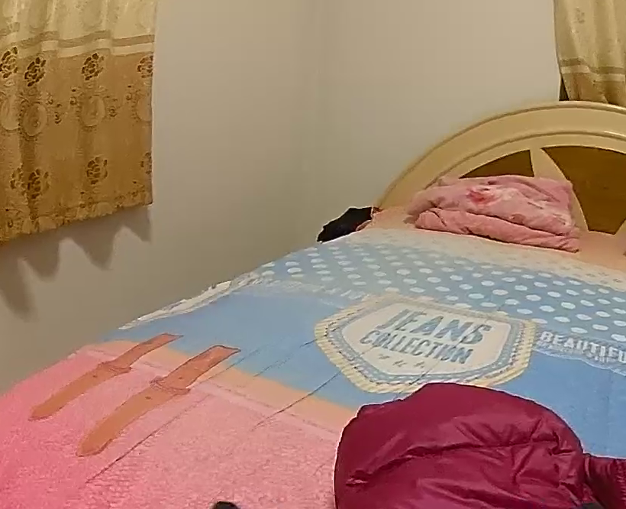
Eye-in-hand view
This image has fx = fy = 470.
Where along the depth axis is the point at (388,172), counting from the camera? 7.1 ft
How far into the scene is the point at (437,166), counting from the camera? 6.5 ft
Please report the distance between the lens and the point at (463,496). 0.8 ft
How far apart are the point at (217,449) and the point at (463,496) in real space, point to point? 0.9 ft
Guess how far the point at (217,449) is from the lens. 1.4 ft
How far away does the point at (610,495) sit from the point where this was shot? 0.8 ft
